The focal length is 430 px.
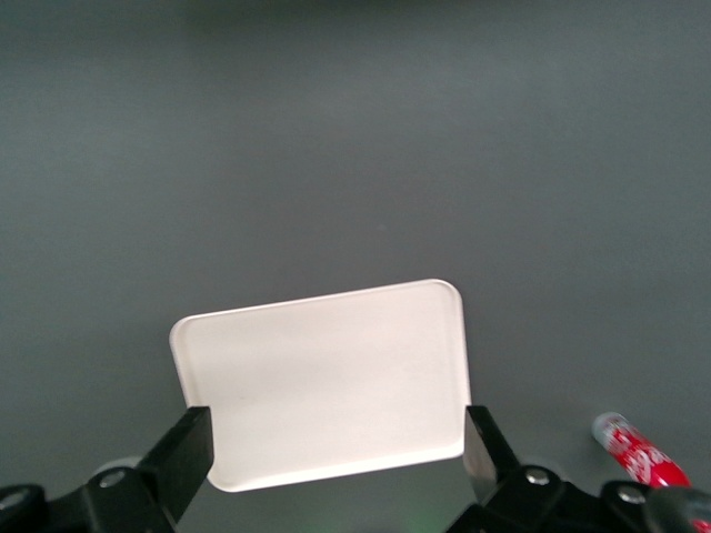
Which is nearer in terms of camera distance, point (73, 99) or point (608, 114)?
point (73, 99)

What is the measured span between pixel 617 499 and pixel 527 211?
0.515 meters

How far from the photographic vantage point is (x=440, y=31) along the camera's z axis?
0.508 metres

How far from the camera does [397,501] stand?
635 millimetres

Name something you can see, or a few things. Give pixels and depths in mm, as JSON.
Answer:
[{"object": "tray", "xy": [322, 379], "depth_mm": 587}]

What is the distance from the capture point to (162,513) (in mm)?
110

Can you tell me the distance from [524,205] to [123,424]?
2.028 ft

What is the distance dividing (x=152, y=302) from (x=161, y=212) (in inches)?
4.66

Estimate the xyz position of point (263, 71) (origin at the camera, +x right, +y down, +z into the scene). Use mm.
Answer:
(-115, -232, 505)

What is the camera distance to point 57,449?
587mm

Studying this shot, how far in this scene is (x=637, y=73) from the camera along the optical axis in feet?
1.746

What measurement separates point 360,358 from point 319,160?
267 mm

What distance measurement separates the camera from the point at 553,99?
53.2 centimetres

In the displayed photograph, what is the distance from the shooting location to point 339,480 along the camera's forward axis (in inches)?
24.48

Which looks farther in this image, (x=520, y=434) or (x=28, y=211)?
(x=520, y=434)

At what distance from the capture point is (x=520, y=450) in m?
0.631

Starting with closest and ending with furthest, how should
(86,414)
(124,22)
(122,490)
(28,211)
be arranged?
(122,490)
(124,22)
(28,211)
(86,414)

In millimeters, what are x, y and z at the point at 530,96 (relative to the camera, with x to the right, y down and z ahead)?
(211, -213, 530)
